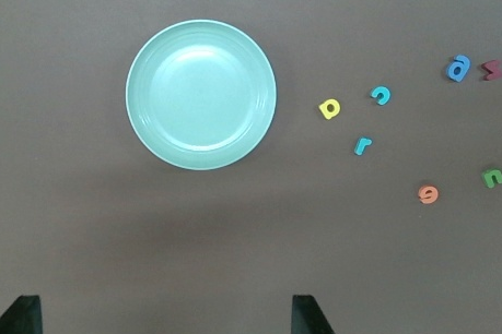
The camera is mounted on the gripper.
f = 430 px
**Question:** Lateral offset direction of the green plate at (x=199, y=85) relative to the TCP: left or right?
**Answer:** right

**Question:** Please tell me how far I should go up or down in the tool frame to center on the green plate. (Unit: centimeters)
**Answer:** up by 10.5

**Question:** what's the forward distance to the green plate from the fingertips along the gripper's axis
(Unit: centimeters) Just the number.
**Answer:** 41.9

